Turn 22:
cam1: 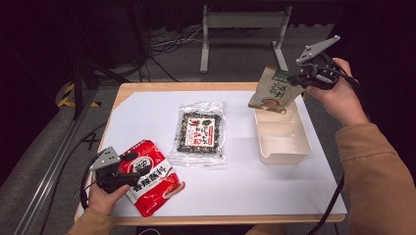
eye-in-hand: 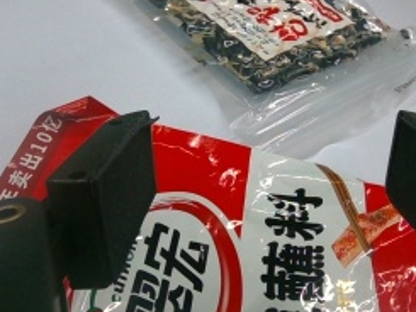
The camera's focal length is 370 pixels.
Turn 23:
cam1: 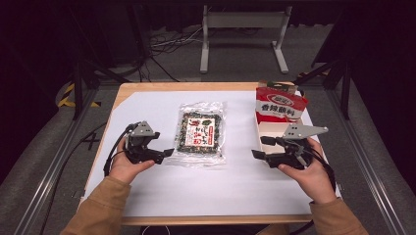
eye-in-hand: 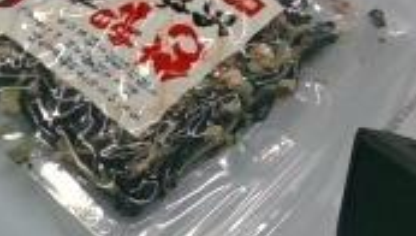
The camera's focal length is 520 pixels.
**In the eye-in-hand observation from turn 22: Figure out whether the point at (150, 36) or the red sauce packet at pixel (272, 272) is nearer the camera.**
red sauce packet at pixel (272, 272)

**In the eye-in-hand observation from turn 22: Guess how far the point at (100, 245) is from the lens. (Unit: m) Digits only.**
0.079

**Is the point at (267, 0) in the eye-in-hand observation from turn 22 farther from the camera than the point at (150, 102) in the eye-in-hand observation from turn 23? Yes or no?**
Yes.

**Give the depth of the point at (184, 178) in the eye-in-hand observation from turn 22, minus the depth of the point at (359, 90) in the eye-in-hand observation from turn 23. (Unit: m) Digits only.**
-0.059

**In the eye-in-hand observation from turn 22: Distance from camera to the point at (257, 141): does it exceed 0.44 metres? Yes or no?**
No.

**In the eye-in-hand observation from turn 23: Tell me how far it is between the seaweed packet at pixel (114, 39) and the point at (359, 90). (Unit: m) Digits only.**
0.105

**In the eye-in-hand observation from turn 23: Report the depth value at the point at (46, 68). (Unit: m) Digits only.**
0.205

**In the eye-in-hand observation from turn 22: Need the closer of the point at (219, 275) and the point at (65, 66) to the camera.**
point at (219, 275)

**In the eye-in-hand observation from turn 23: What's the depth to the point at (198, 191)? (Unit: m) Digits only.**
0.191

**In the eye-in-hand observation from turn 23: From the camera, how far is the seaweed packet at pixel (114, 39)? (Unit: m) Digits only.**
0.218

